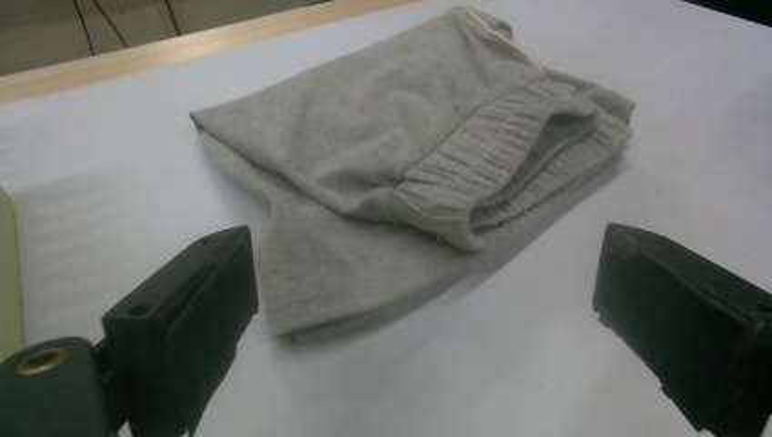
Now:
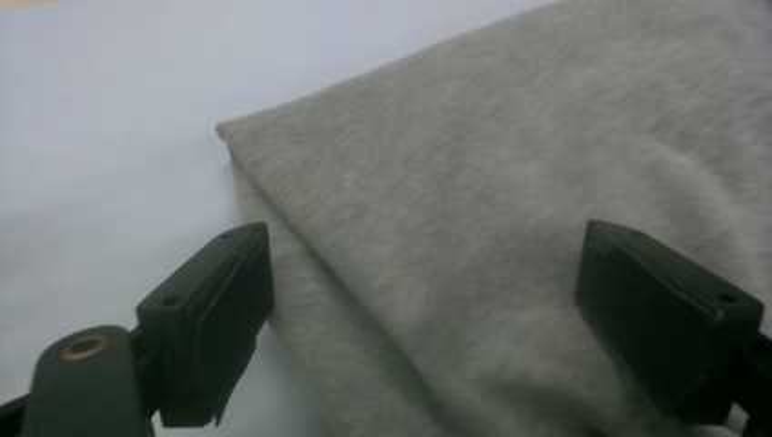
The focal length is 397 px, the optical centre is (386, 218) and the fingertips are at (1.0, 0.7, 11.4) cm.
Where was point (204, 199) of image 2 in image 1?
[185, 156]
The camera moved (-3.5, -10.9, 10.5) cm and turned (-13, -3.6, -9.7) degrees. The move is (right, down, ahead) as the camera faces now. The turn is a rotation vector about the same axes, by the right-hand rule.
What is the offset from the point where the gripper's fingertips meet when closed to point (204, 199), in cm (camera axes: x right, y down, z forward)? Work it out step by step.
Same point in image 1: (185, 156)
Lens distortion: small
Without the rotation = (185, 156) rotated by (13, 3.6, 9.7) degrees = (224, 29)
Parallax in y = 29 - 199 = -170 px
Pixels from centre = 29 - 218 = -189 px
Depth = (focal length · move down - pixels from centre · move ahead) / parallax = (397 · (-10.9) - (-189) · 10.5) / (-170) = (-4327.3 - (-1984.5)) / (-170) = -2342.8 / (-170) = 13.8 cm
Right of the camera = (x - centre x) · depth / focal length = (204 - 386) · 13.8 / 397 = -6.3 cm
Down from the camera = (y - centre y) · depth / focal length = (199 - 218) · 13.8 / 397 = -0.7 cm
From the fingertips = (right, down, depth) - fingertips = (-6.3, -0.7, 13.8) - (1.0, 0.7, 11.4) = (-7.3, -1.4, 2.4) cm
Is that point where the fingertips would close? no
